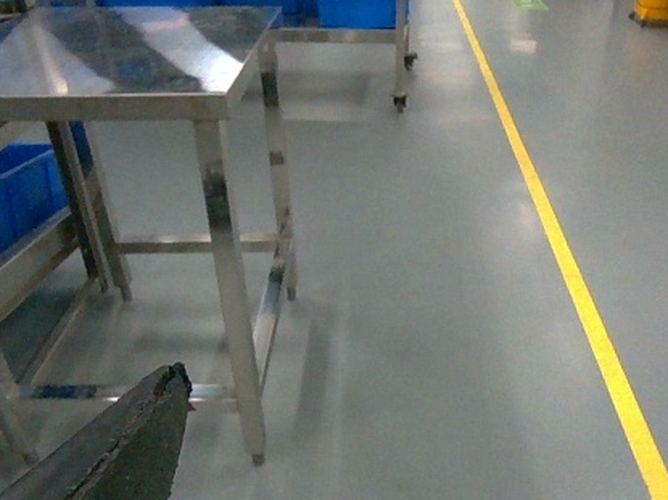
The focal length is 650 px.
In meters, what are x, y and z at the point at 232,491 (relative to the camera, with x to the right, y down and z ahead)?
(-0.198, 0.478, 1.310)

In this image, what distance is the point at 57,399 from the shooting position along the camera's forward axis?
1279 millimetres

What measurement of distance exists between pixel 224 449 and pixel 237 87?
2.590 ft

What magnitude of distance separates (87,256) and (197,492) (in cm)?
79.1

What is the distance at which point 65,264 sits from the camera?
2.043m

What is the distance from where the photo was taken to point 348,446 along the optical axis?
139.1 cm

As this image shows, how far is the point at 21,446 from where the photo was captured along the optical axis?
1357 mm

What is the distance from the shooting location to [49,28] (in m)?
1.308

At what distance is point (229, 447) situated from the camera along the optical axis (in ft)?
4.611

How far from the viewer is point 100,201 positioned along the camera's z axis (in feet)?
5.625

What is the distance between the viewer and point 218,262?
3.530ft

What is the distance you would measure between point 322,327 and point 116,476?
167.6cm

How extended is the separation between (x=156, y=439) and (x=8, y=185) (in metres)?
1.698

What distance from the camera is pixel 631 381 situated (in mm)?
1512

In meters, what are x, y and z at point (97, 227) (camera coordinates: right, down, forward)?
(-0.612, -0.060, 1.740)

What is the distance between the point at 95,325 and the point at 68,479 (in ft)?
6.011

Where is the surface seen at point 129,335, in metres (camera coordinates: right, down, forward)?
(-0.530, 0.223, 1.746)
